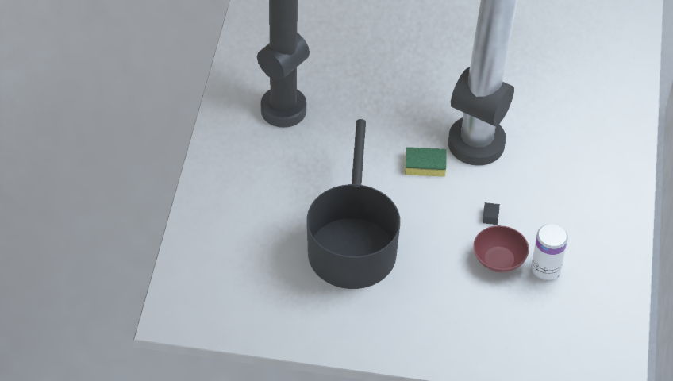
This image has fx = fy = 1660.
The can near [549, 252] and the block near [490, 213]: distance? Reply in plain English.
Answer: Straight line: 21cm.
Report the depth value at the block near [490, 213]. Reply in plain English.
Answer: It's 367cm away.
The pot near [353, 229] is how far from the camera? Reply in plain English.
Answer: Looks like 366cm.
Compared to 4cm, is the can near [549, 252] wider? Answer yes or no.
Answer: yes
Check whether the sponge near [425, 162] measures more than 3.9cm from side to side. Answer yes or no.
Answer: yes
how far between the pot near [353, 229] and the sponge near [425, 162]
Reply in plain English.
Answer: Best guess: 24cm.
